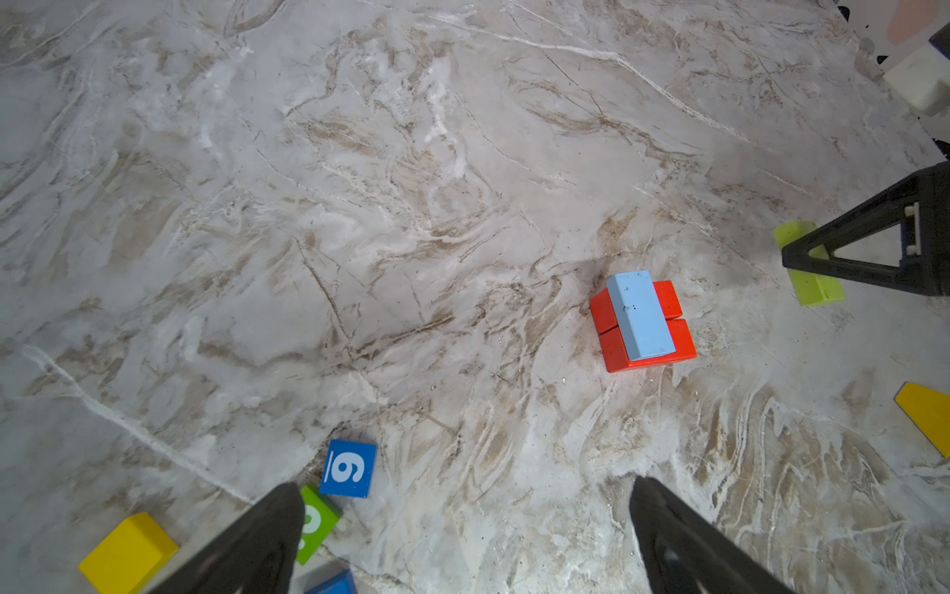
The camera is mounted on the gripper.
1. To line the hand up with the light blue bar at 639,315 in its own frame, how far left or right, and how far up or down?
It's 12.7 centimetres right and 2.3 centimetres down.
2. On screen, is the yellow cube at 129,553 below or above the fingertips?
The yellow cube at 129,553 appears below the fingertips in the image.
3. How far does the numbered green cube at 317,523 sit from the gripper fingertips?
I estimate 15.8 centimetres.
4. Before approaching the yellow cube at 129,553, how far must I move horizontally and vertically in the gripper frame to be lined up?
Go 18.9 centimetres left and 10.9 centimetres down.
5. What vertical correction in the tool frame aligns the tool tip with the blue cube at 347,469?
The gripper should go 9.2 centimetres down.
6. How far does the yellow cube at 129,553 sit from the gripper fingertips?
I estimate 22.5 centimetres.
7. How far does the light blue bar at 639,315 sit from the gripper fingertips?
I estimate 20.1 centimetres.
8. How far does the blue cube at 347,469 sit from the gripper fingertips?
I estimate 14.9 centimetres.
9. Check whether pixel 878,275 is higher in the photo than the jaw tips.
Yes.
